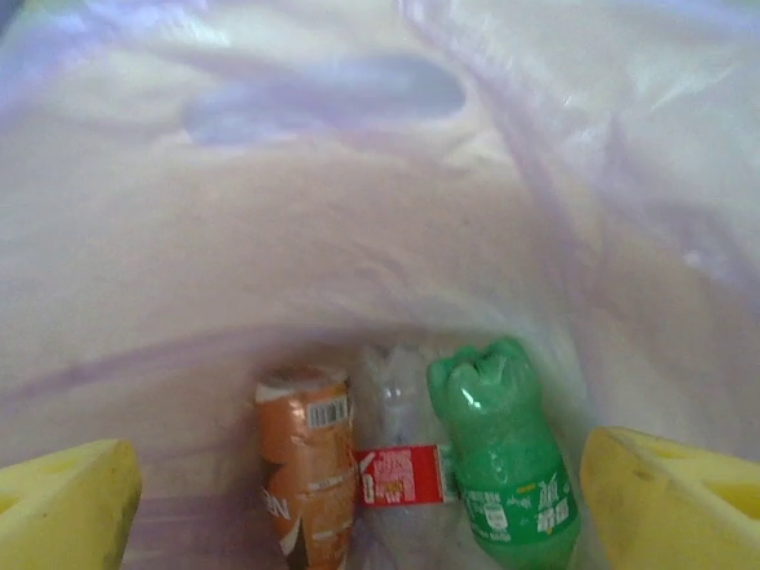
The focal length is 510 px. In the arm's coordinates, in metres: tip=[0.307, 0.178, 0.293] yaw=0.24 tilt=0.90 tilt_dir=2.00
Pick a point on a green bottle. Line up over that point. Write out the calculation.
Green bottle: at (485, 394)
Going straight down, the gripper lands at: (451, 482)
Error right in the picture ≈ 0.025 m
Error up in the picture ≈ 0.042 m
Picture right, in the arm's axes = (cos(yaw), sin(yaw)) = (cos(0.24), sin(0.24)) = (0.971, 0.238)
Picture up, in the arm's axes = (-sin(yaw), cos(yaw)) = (-0.238, 0.971)
Move = error right * picture right + error up * picture up = 0.025 * (0.971, 0.238) + 0.042 * (-0.238, 0.971) = (0.014, 0.047) m
New position = tip + move = (0.307, 0.178) + (0.014, 0.047) = (0.321, 0.225) m
Length of the move = sqrt(0.014^2 + 0.047^2) = 0.049 m
Lined up before moving (within 0.02 m)? 0.049 >= 0.02, so no
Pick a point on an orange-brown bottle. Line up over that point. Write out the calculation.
Orange-brown bottle: at (304, 405)
Going straight down, the gripper lands at: (451, 482)
Error right in the picture ≈ -0.074 m
Error up in the picture ≈ 0.041 m
Picture right, in the arm's axes = (cos(yaw), sin(yaw)) = (cos(0.24), sin(0.24)) = (0.971, 0.238)
Picture up, in the arm's axes = (-sin(yaw), cos(yaw)) = (-0.238, 0.971)
Move = error right * picture right + error up * picture up = -0.074 * (0.971, 0.238) + 0.041 * (-0.238, 0.971) = (-0.082, 0.022) m
New position = tip + move = (0.307, 0.178) + (-0.082, 0.022) = (0.225, 0.200) m
Length of the move = sqrt((-0.082)^2 + 0.022^2) = 0.085 m
Lined up before moving (within 0.02 m)? 0.085 >= 0.02, so no
